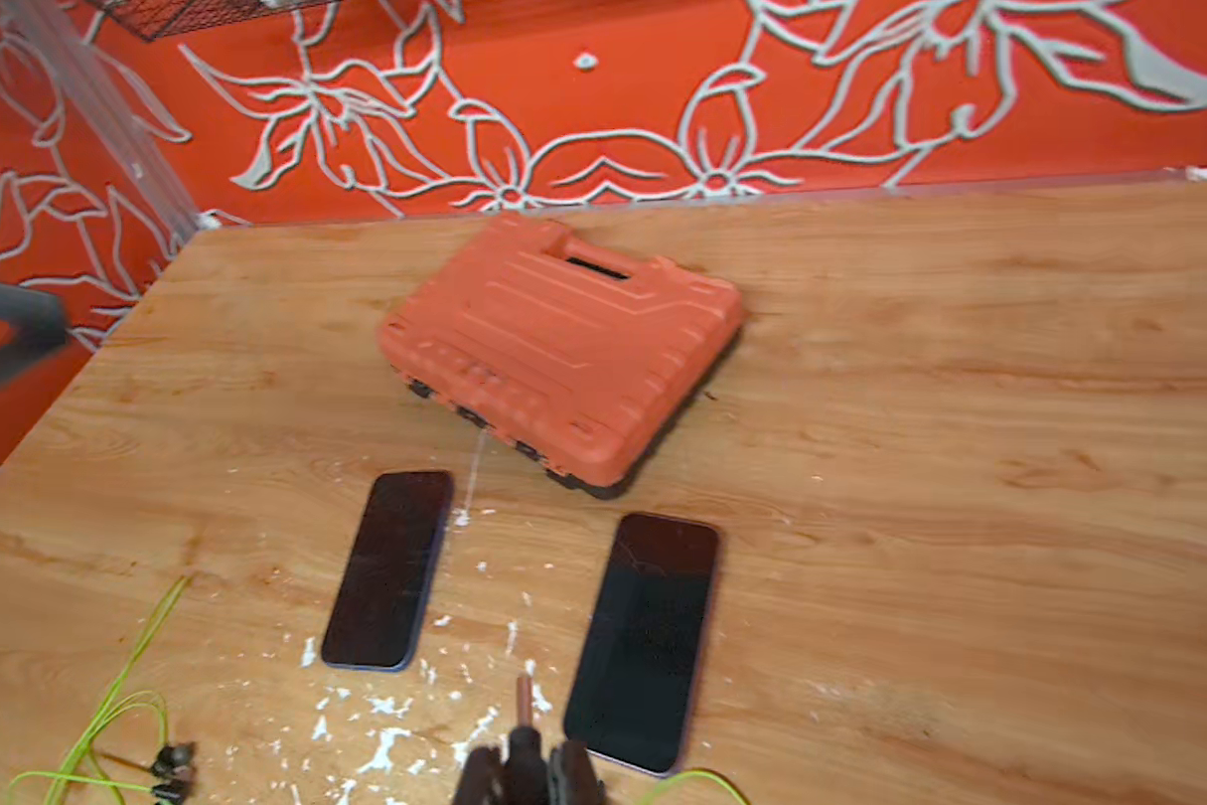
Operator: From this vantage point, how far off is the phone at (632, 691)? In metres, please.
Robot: 0.397 m
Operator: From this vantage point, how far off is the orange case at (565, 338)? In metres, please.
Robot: 0.520 m
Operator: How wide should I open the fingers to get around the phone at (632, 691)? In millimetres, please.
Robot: 69 mm
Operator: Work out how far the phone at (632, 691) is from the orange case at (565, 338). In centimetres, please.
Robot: 24.3 cm
